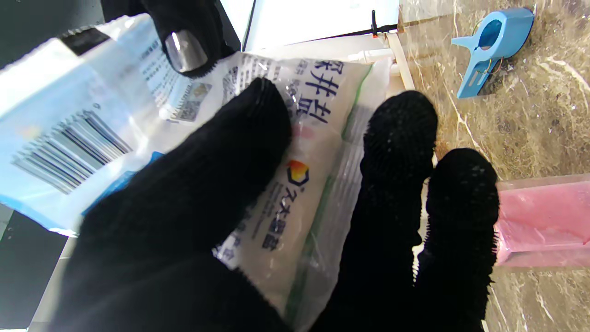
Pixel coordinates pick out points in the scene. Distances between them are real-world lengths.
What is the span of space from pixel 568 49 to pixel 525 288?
0.279m

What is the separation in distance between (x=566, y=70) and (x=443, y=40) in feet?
1.027

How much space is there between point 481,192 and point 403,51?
35.05 inches

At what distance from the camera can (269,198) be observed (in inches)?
3.22

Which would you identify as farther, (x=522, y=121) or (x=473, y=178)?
(x=522, y=121)

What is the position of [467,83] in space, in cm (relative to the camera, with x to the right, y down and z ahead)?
(24.5, -12.6, 36.2)

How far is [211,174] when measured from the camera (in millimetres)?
66

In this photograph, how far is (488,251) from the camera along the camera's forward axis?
0.083 meters

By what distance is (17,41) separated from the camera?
1.735 metres

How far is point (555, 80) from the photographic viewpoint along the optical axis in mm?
238

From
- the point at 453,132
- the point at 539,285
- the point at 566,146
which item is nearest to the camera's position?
the point at 566,146

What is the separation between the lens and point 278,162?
0.084 meters

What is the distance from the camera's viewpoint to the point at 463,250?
8.4cm

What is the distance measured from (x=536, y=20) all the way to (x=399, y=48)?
26.33 inches

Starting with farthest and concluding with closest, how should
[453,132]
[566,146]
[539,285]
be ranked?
[453,132]
[539,285]
[566,146]

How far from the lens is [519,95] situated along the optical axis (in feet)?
0.956

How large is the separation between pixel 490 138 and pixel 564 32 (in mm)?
170

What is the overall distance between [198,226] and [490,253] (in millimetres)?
92

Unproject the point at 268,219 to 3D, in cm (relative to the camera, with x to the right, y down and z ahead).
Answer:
(-0.9, 1.6, 8.0)

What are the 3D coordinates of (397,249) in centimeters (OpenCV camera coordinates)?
(3.2, 2.6, 8.2)

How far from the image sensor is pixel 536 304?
0.970ft

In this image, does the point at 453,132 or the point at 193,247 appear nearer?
the point at 193,247

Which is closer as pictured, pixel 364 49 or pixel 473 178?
pixel 473 178
